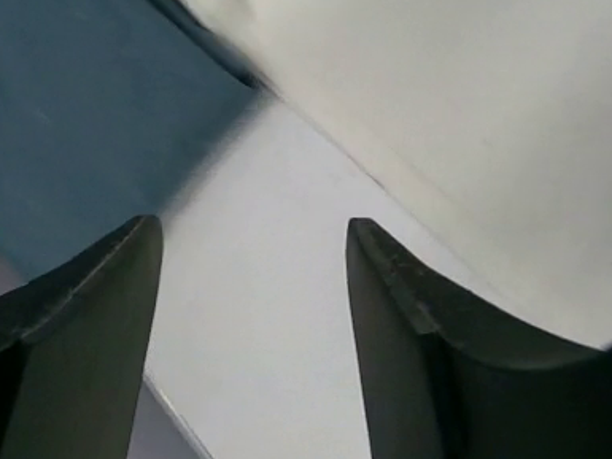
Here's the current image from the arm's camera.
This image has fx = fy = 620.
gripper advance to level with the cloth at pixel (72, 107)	0.184 m
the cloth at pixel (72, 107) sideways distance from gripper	0.121 m left
